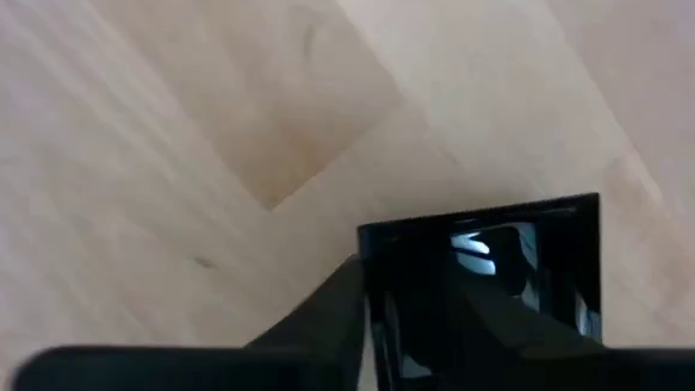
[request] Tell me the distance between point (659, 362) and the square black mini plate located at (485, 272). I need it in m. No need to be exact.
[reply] The actual distance between point (659, 362) and the square black mini plate located at (485, 272) is close to 0.05 metres.
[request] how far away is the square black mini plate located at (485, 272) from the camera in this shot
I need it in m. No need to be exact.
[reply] The square black mini plate located at (485, 272) is at a depth of 0.09 metres.
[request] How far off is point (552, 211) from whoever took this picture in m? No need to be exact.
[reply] From where the picture was taken, point (552, 211) is about 0.09 metres away.
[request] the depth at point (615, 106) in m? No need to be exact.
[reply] The distance from the camera to point (615, 106) is 0.10 metres.
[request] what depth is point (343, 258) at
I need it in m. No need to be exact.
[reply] Point (343, 258) lies at roughly 0.10 metres from the camera.
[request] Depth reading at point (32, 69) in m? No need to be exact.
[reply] The camera sees point (32, 69) at a depth of 0.09 metres.
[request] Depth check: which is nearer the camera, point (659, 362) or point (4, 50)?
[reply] Point (659, 362) and point (4, 50) differ in depth, and the closer of them is point (659, 362).
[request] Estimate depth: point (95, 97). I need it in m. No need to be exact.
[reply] From where the picture was taken, point (95, 97) is about 0.10 metres away.
